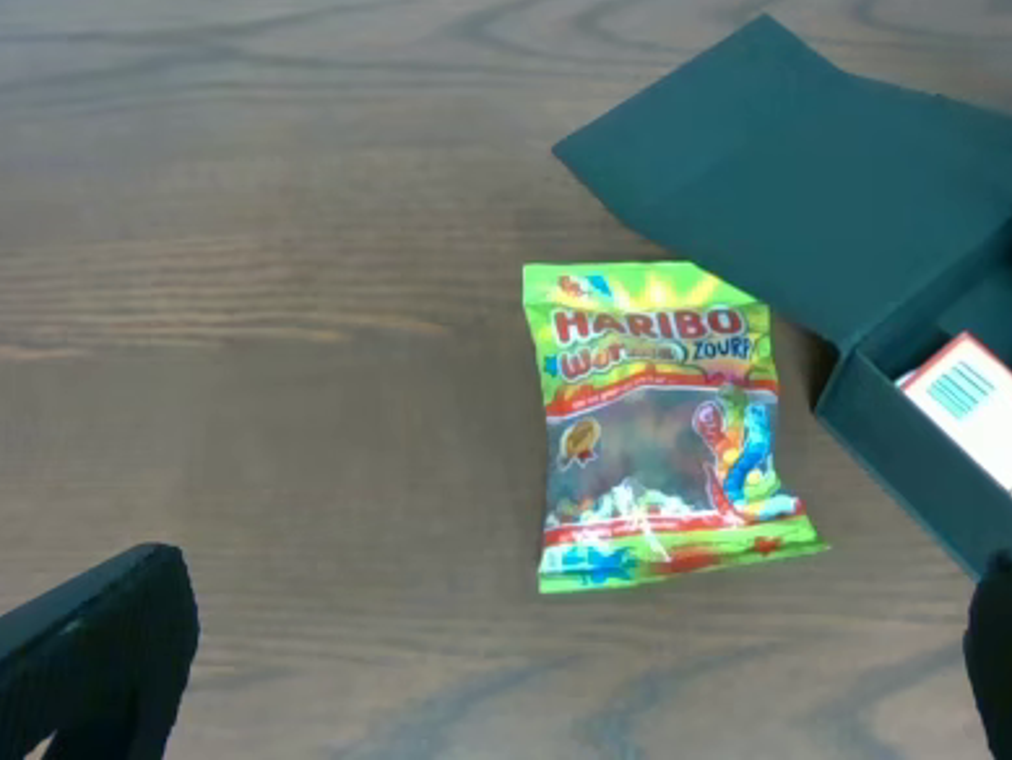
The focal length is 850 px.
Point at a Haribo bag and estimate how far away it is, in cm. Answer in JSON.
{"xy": [667, 503], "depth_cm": 41.4}
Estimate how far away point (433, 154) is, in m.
0.565
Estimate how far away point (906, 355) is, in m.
0.471
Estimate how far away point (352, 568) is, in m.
0.435
